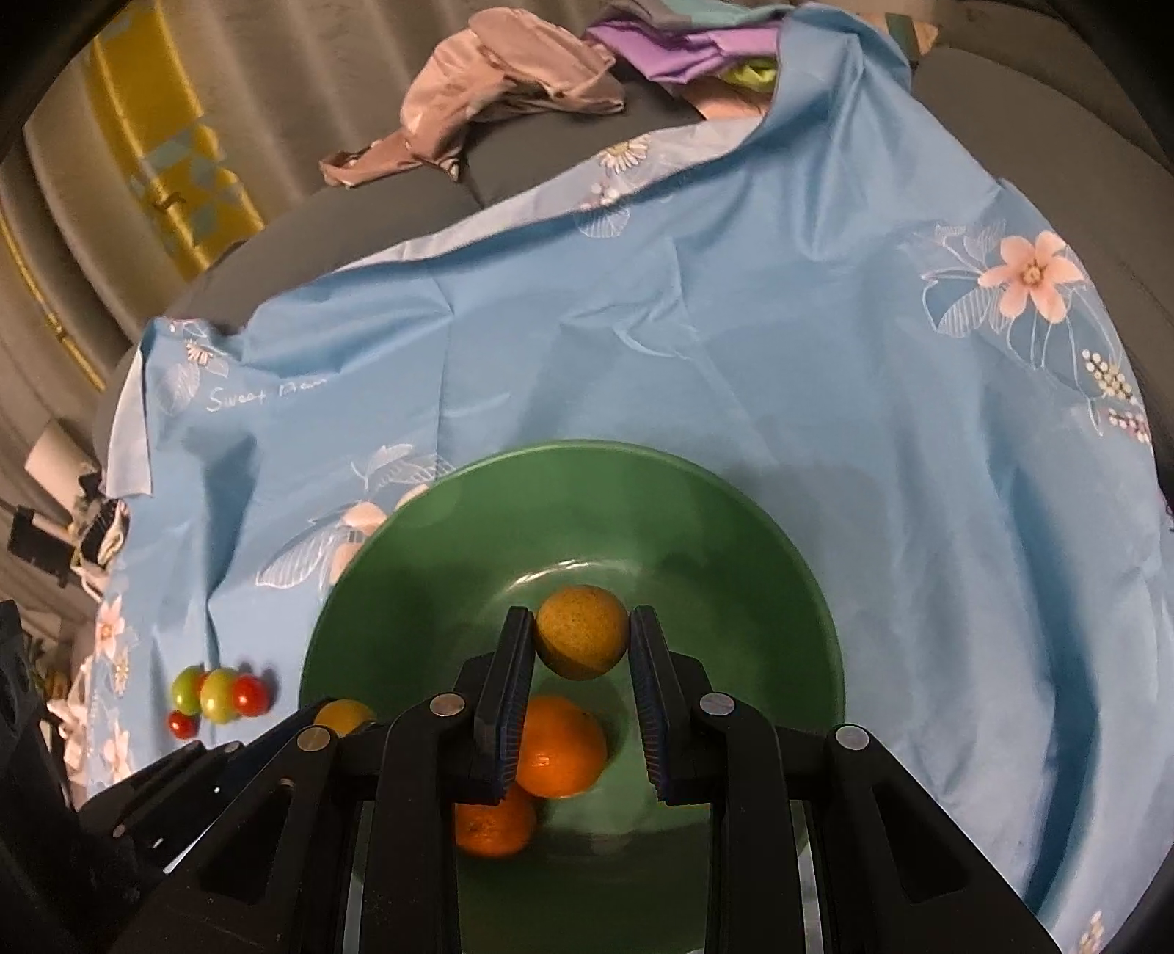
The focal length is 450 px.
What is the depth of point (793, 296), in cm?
33.3
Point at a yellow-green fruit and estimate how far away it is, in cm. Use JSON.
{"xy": [580, 621], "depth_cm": 10.7}
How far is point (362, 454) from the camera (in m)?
0.344
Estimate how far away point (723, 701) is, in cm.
7.8
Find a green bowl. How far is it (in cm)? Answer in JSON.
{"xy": [613, 869], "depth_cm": 14.5}
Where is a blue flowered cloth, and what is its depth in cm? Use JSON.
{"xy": [813, 303], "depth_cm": 32.4}
